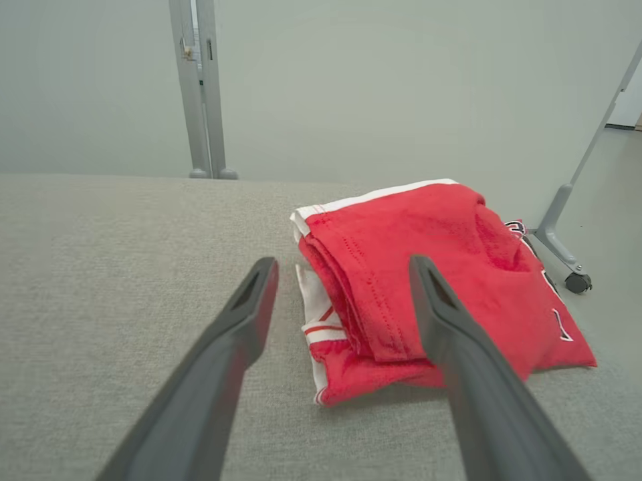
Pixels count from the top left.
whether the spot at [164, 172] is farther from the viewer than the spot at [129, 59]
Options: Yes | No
Yes
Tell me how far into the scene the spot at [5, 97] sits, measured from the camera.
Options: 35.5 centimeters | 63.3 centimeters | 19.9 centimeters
63.3 centimeters
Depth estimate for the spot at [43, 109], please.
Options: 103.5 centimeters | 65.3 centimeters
65.3 centimeters
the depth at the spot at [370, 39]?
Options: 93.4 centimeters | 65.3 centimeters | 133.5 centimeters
65.3 centimeters
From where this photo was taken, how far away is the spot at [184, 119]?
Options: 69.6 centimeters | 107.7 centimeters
69.6 centimeters
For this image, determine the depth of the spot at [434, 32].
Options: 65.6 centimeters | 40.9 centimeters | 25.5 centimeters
65.6 centimeters
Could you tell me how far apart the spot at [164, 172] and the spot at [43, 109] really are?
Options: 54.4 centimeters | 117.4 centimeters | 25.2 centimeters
25.2 centimeters
